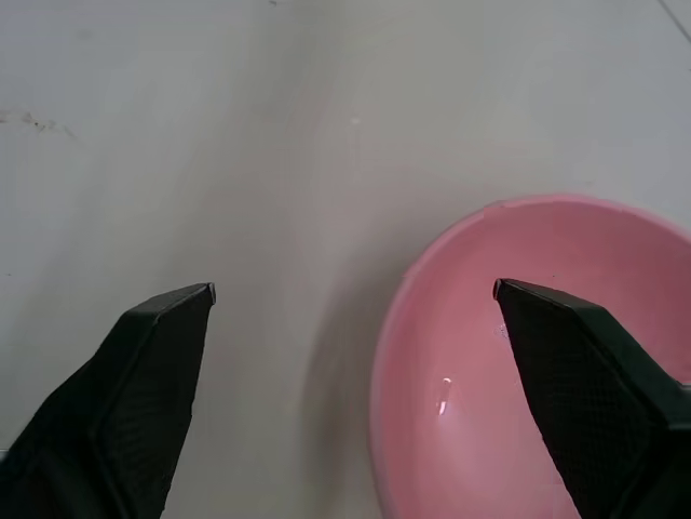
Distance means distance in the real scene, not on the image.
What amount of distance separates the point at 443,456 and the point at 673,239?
0.356ft

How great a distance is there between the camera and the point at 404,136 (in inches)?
8.35

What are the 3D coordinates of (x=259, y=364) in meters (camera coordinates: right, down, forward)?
(-0.031, 0.040, 0.163)

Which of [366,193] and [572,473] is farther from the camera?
[366,193]

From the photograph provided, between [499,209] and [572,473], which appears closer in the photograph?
[572,473]

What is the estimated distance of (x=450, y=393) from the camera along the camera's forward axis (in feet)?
0.51

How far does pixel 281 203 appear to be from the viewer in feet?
0.63

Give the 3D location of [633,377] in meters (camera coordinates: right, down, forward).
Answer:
(0.042, 0.017, 0.060)

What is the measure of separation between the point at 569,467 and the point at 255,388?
11.3cm

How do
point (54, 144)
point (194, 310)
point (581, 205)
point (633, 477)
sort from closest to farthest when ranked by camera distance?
point (633, 477) → point (194, 310) → point (581, 205) → point (54, 144)

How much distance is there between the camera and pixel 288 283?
6.98 inches

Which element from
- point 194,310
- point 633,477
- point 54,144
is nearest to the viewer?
point 633,477

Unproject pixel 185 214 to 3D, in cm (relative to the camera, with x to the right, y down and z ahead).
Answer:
(-6.8, -2.0, 18.6)

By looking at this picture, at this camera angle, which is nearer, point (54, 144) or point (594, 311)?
point (594, 311)

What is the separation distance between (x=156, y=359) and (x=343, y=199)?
13.7cm

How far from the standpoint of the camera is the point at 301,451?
0.15 metres

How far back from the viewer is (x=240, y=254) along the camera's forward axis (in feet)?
0.59

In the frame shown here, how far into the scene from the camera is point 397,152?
0.682 feet

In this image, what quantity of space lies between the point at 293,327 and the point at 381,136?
104 millimetres

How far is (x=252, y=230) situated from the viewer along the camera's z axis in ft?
0.61

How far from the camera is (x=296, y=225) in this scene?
7.44 inches

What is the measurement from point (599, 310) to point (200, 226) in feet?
0.51

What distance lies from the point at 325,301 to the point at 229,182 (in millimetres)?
72
